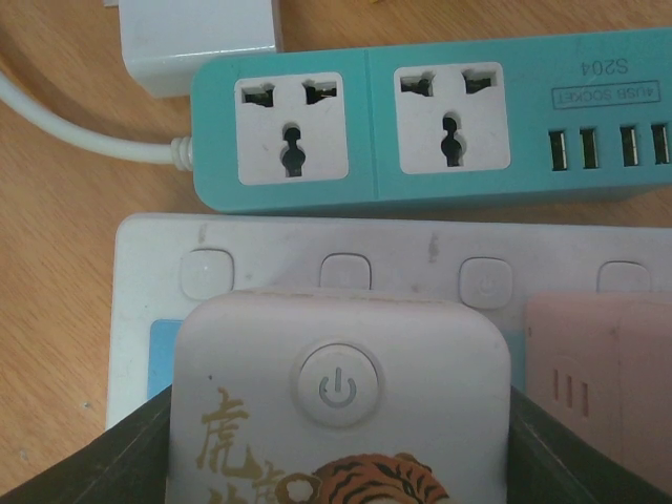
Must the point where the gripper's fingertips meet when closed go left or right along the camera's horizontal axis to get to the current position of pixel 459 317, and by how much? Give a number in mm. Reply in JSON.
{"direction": "right", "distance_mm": 20}

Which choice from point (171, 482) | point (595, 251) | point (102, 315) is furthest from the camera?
point (102, 315)

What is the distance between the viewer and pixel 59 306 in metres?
0.15

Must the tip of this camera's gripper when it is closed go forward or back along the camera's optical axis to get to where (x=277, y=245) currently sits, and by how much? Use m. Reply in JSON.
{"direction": "forward", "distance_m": 0.029}

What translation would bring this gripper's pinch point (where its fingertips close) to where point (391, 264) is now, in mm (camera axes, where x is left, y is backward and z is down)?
(-17, -28, -29)

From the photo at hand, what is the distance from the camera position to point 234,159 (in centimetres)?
12.6

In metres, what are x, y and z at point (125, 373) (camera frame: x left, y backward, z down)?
(0.062, -0.123, 0.037)

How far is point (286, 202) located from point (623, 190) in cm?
10.8

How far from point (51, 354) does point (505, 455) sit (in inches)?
6.31

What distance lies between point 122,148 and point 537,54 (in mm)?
141

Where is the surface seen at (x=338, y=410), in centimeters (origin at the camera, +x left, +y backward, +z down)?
(-0.1, -6.5, 2.5)

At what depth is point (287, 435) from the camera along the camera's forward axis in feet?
0.21

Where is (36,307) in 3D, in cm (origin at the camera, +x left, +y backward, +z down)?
(11.3, -15.5, 2.2)

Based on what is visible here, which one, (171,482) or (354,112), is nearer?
(171,482)

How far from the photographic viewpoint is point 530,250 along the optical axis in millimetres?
123

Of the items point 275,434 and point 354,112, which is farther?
point 354,112

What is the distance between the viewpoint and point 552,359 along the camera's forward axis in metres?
0.11

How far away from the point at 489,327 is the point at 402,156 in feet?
0.23

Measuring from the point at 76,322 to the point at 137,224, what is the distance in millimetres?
58

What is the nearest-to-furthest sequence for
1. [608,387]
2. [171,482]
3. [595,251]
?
[171,482], [608,387], [595,251]

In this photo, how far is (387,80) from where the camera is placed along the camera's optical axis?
0.414 feet

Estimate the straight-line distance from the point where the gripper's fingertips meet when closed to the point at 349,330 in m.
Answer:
0.04

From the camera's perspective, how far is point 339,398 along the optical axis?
0.07m

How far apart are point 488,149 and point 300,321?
88 mm

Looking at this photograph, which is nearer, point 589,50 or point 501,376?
point 501,376

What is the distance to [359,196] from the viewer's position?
0.12 m

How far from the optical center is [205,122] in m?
0.13
